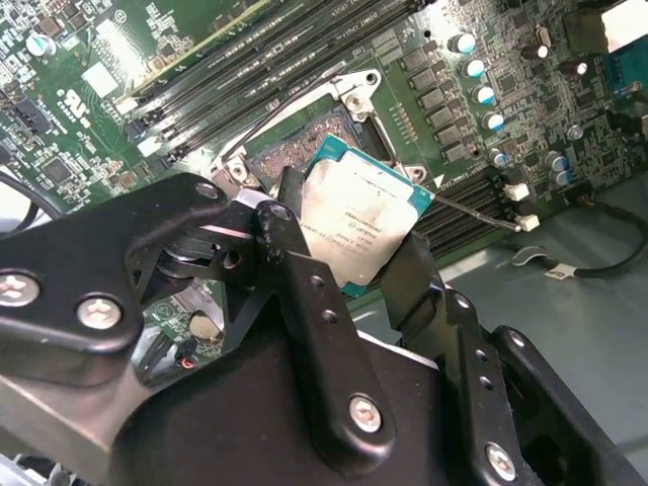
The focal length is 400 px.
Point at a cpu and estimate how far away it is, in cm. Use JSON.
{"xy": [360, 218], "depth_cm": 14.8}
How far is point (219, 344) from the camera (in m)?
0.274
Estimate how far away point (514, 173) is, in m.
0.202
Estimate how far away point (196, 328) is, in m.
0.259
